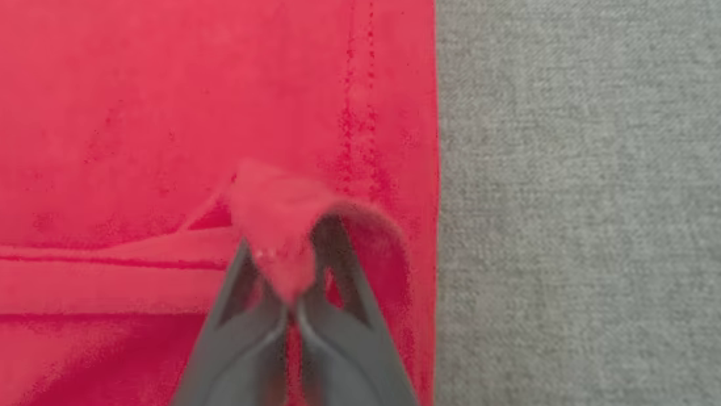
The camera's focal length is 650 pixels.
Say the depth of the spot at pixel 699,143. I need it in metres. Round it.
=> Maybe 0.13 m.
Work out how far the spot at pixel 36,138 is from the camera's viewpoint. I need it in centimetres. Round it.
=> Roughly 14 cm from the viewpoint.
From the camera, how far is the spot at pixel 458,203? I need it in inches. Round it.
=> I'd estimate 5 in.
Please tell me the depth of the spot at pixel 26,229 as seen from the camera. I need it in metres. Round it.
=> Close to 0.13 m.
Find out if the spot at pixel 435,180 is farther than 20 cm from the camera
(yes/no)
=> No.
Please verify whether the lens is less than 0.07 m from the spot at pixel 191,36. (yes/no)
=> No.
